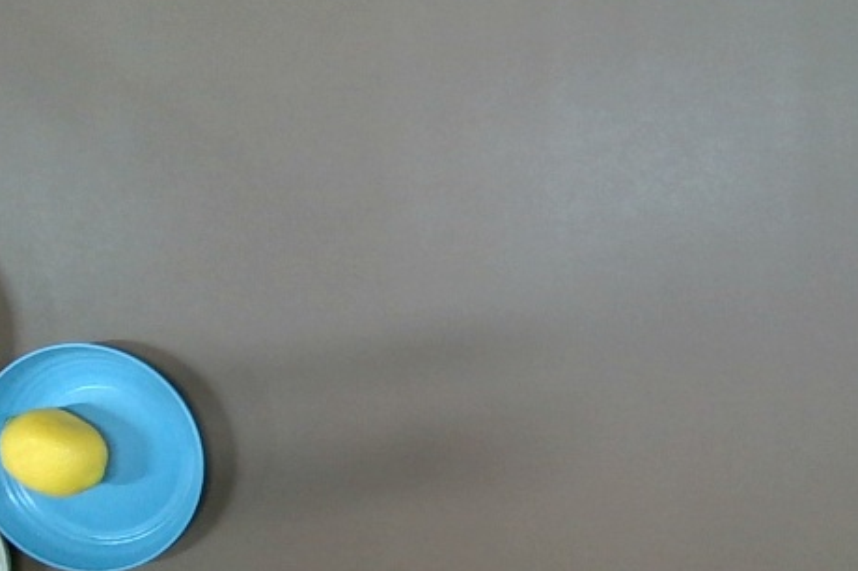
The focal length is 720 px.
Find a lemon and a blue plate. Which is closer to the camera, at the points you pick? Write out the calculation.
Lemon: at (51, 450), depth ≈ 55.3 cm
Blue plate: at (109, 529), depth ≈ 61.1 cm
Compare the depths: 55.3 < 61.1
Answer: lemon
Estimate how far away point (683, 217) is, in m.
0.58
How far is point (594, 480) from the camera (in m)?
0.61
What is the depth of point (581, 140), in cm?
57.4
